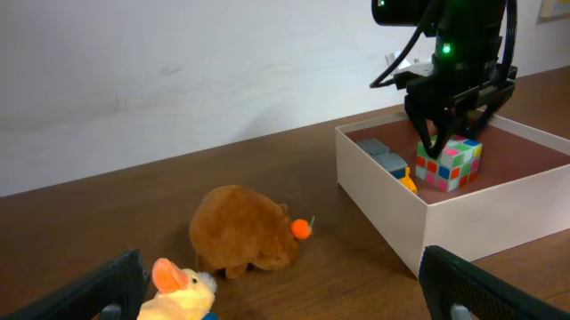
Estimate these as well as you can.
Q1. Does moving the yellow plush at column 183, row 300 to where the cube at column 448, row 172 is mean moving it farther from the camera or closer to the camera?
A1. Farther

Q2. Is the claw currently positioned left of the brown plush at column 240, row 223?
A2. No

Q3. To line up with the cube at column 448, row 172, should the gripper slide right or left?
A3. Right

Q4. Which side of the jaws is the yellow plush at column 183, row 300 on in the picture, left or right?
A4. Left

Q5. Does a 0.09 metres forward stroke of the gripper carry the fingertips past the brown plush at column 240, row 223?
A5. No

Q6. To get the cube at column 448, row 172 to the yellow plush at column 183, row 300, which way does it have to go in the frame: down or up?
A6. Down

